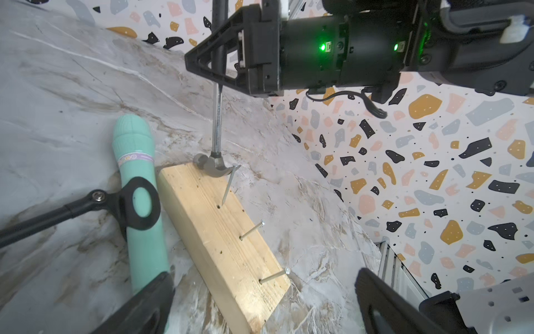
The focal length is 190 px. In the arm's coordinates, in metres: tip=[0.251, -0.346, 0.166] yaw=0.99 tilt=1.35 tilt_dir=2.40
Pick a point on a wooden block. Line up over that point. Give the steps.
Wooden block: pixel (208, 231)
Spot straight below the gripper: (173, 333)
Error right in the picture ≈ 0.001 m
Error up in the picture ≈ 0.084 m
Picture right, in the arm's axes = (cos(yaw), sin(yaw)) = (cos(0.99), sin(0.99)) = (0.549, 0.836)
Picture up, in the arm's axes = (-sin(yaw), cos(yaw)) = (-0.836, 0.549)
Move = error right · picture right + error up · picture up = 0.001 · (0.549, 0.836) + 0.084 · (-0.836, 0.549) = (-0.070, 0.047) m
Goal = tip + move = (0.251, -0.346) + (-0.070, 0.047) = (0.181, -0.299) m
Length of the move = √((-0.070)² + 0.047²) = 0.084 m
Lined up before the move (within 0.02 m)? 0.084 ≥ 0.02, so no
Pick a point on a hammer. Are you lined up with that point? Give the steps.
Hammer: pixel (217, 124)
Spot straight below the gripper: (173, 333)
Error right in the picture ≈ -0.041 m, after correcting for the viewing angle (in raw pixels, the point is right of the landing spot)
Error up in the picture ≈ 0.162 m
Picture right, in the arm's axes = (cos(yaw), sin(yaw)) = (cos(0.99), sin(0.99)) = (0.549, 0.836)
Picture up, in the arm's axes = (-sin(yaw), cos(yaw)) = (-0.836, 0.549)
Move = error right · picture right + error up · picture up = -0.041 · (0.549, 0.836) + 0.162 · (-0.836, 0.549) = (-0.158, 0.055) m
Goal = tip + move = (0.251, -0.346) + (-0.158, 0.055) = (0.093, -0.291) m
Length of the move = √((-0.158)² + 0.055²) = 0.167 m
Lined up (within 0.02 m)? 0.167 ≥ 0.02, so no
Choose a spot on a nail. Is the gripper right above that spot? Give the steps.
Nail: pixel (229, 185)
Spot straight below the gripper: (173, 333)
Error right in the picture ≈ 0.004 m
Error up in the picture ≈ 0.131 m
Picture right, in the arm's axes = (cos(yaw), sin(yaw)) = (cos(0.99), sin(0.99)) = (0.549, 0.836)
Picture up, in the arm's axes = (-sin(yaw), cos(yaw)) = (-0.836, 0.549)
Move = error right · picture right + error up · picture up = 0.004 · (0.549, 0.836) + 0.131 · (-0.836, 0.549) = (-0.107, 0.075) m
Goal = tip + move = (0.251, -0.346) + (-0.107, 0.075) = (0.144, -0.271) m
Length of the move = √((-0.107)² + 0.075²) = 0.131 m
Lined up (within 0.02 m)? 0.131 ≥ 0.02, so no
